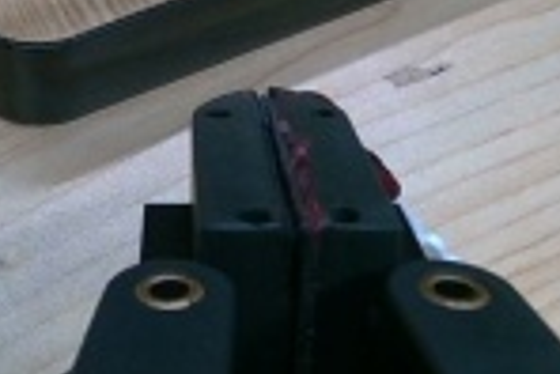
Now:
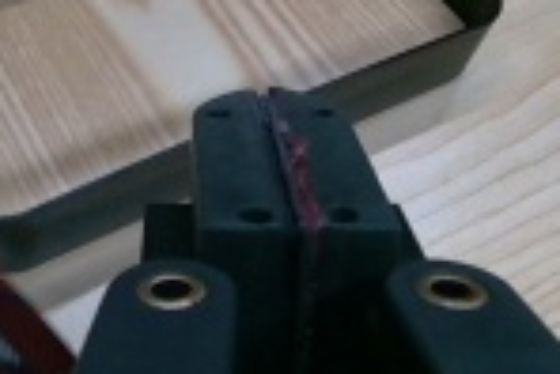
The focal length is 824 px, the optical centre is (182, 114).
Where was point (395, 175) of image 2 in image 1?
[507, 35]
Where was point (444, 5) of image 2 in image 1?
out of view
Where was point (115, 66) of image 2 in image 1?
out of view
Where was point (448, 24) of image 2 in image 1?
out of view
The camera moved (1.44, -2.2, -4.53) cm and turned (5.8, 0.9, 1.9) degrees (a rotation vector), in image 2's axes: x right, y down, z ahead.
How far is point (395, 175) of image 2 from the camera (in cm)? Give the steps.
Match in image 1: (507, 35)
Lens distortion: small
With the camera's turn undone = (507, 35) rotated by (-5.8, -0.9, -1.9) degrees = (489, 108)
Parallax in x = 489 - 395 = 94 px
Pixels from centre = 489 - 182 = 307 px
Depth = (focal length · move right - pixels from centre · move ahead) / parallax = (824 · 1.44 - 307 · (-4.53)) / 94 = (1186.56 - (-1390.71)) / 94 = 2577.27 / 94 = 27.4 cm
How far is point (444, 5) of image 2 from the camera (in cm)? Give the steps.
Match in image 1: out of view, so can't triangulate
Depth by eye ≈ 30.6 cm
